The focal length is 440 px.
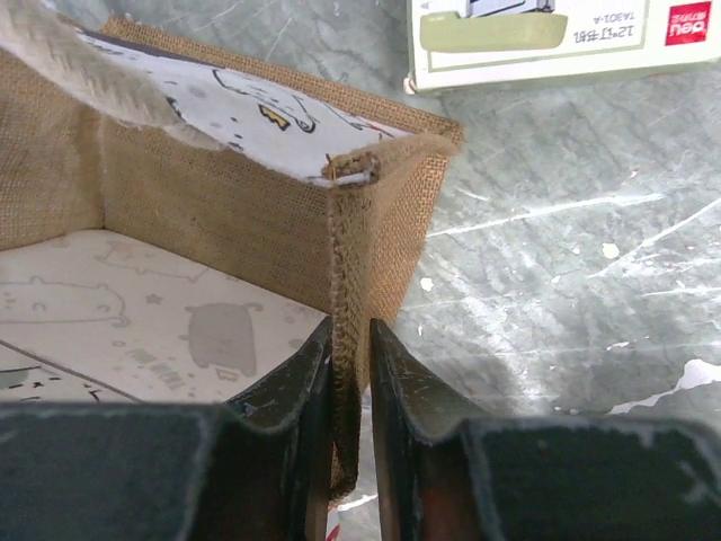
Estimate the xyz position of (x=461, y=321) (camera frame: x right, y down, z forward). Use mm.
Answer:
(59, 28, 254)

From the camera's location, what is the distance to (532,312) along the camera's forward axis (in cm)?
24.0

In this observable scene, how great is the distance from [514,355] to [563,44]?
15.9 cm

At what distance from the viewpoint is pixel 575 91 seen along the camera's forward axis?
0.655 feet

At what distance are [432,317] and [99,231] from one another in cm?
21.6

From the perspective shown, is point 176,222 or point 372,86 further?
point 176,222

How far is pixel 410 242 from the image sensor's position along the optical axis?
0.771 feet

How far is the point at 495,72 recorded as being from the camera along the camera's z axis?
6.94 inches

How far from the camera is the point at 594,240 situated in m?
0.218

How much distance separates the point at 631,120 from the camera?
19.6cm

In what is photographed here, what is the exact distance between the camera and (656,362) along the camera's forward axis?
0.228 meters

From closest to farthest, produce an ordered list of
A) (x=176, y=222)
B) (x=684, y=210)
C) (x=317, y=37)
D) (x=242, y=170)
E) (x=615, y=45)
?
(x=615, y=45) < (x=684, y=210) < (x=317, y=37) < (x=242, y=170) < (x=176, y=222)

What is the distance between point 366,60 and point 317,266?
0.114m

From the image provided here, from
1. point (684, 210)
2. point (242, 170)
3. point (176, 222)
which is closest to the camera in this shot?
point (684, 210)

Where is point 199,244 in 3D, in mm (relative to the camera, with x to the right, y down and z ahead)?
(-101, -19, 278)

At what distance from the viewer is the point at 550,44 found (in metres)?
0.166

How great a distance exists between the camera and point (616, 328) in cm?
22.8

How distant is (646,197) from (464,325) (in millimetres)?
110

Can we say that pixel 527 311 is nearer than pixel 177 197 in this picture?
Yes

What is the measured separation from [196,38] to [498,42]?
0.171 metres

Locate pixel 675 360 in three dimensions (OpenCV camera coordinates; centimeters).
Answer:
(16.3, 4.5, 22.5)

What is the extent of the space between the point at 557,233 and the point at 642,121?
0.201ft

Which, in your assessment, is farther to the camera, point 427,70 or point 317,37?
point 317,37
